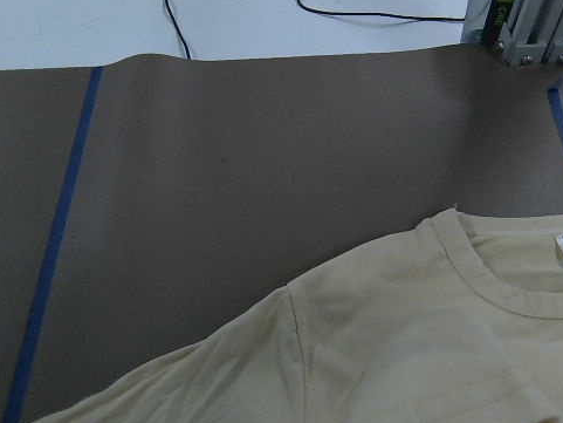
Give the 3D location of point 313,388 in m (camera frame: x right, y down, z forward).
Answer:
(0.020, 0.109, 0.333)

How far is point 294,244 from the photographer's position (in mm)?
391

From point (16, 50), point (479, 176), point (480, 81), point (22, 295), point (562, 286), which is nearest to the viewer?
point (562, 286)

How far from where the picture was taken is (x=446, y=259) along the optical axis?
0.37 metres

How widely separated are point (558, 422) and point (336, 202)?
0.20 metres

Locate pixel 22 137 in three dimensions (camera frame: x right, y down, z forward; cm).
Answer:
(-21.6, -6.2, 46.7)

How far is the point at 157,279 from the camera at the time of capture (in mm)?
384

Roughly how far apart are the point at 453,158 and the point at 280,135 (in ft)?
0.46

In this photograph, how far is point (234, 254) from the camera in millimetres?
390

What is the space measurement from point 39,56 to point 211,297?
460 mm

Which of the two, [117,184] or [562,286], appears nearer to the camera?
[562,286]

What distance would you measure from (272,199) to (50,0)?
0.51m

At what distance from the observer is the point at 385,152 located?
1.409ft

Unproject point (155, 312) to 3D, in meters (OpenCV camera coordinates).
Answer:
(-0.085, 0.068, 0.371)

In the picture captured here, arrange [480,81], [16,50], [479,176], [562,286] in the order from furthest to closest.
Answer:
[16,50]
[480,81]
[479,176]
[562,286]

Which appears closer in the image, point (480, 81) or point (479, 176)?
point (479, 176)

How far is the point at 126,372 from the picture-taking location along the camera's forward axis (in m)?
0.35

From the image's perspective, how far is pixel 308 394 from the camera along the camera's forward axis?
0.33 meters

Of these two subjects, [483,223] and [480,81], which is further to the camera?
[480,81]

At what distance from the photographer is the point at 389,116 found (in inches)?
17.72

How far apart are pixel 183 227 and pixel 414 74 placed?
0.797 ft

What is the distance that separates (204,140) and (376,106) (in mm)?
148

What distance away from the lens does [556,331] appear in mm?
339
